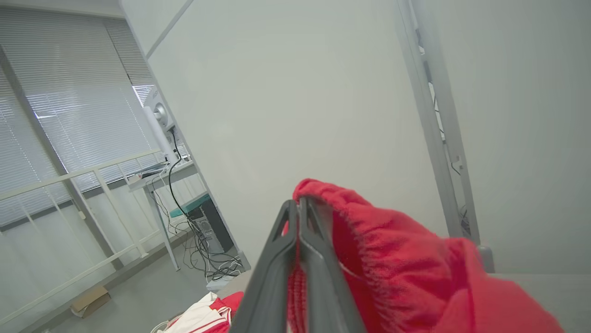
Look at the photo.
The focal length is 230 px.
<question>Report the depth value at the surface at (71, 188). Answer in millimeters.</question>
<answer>1744</answer>
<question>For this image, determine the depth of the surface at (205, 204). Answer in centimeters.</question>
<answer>153.5</answer>
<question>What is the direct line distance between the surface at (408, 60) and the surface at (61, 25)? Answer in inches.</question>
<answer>107.3</answer>
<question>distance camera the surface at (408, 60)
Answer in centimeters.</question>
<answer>53.4</answer>
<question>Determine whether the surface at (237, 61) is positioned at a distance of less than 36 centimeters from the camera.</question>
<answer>No.</answer>
